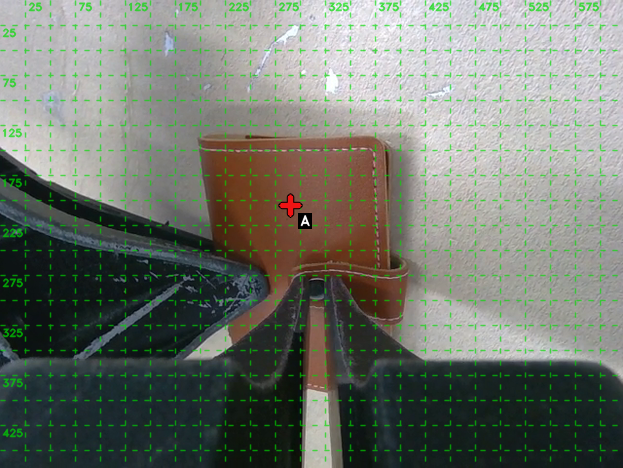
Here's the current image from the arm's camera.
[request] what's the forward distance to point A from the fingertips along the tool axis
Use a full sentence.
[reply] Looking down the gripper's axis, the fingertips are behind point A by 2.0 centimetres.
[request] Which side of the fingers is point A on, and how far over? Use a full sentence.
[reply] The lateral offset of point A from the gripper fingertips is 0.9 centimetres to the left.
